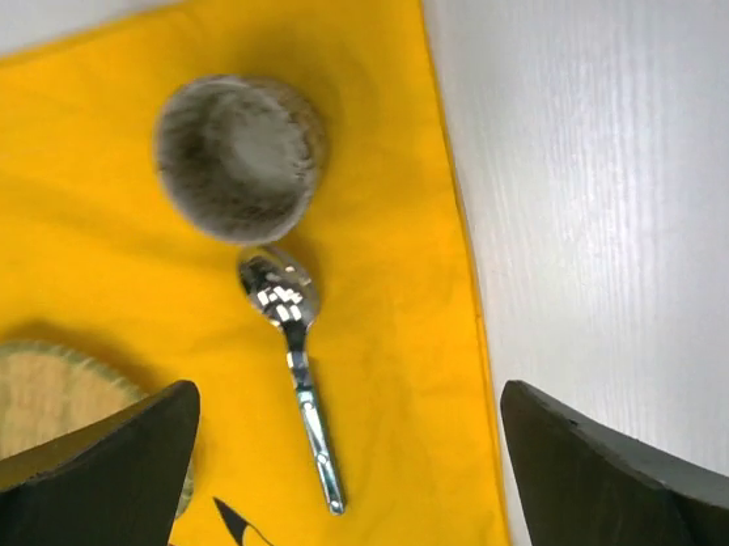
how much further does the gripper need to advance to be level with the woven plate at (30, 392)
1) 24 centimeters 2) 11 centimeters
Answer: 2
how much further does the gripper need to advance to be level with the spoon
1) 21 centimeters 2) 10 centimeters
Answer: 2
Tell me if the woven plate is further right than the fingers.
1) Yes 2) No
Answer: 2
teleop check: sideways distance from claw to the spoon?
1) 4 centimeters to the right 2) 4 centimeters to the left
Answer: 2
